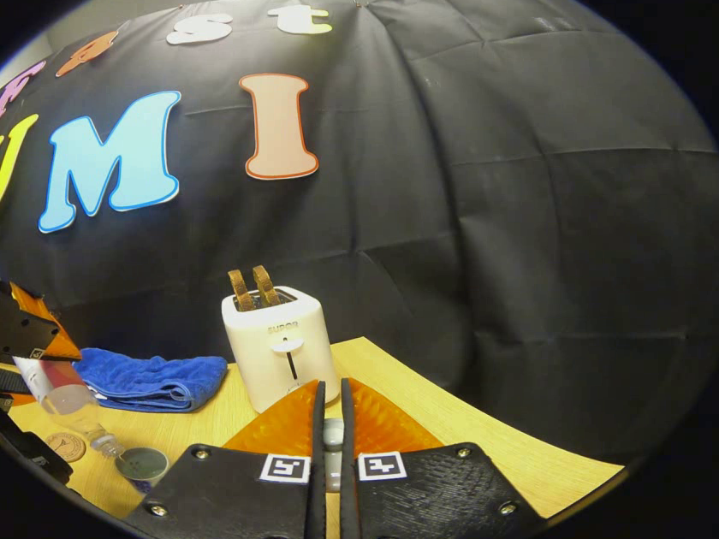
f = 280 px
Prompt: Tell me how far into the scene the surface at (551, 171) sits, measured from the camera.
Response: 37.1 cm

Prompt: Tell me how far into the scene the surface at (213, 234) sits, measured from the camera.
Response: 45.2 cm

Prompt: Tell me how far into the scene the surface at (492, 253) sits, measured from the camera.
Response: 46.3 cm

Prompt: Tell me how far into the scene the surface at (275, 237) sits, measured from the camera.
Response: 51.5 cm

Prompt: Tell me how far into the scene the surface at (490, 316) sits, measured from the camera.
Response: 47.5 cm

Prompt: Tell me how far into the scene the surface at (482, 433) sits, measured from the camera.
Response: 22.5 cm

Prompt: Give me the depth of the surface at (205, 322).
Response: 45.8 cm

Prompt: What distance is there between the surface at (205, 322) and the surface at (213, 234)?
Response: 19.1 cm

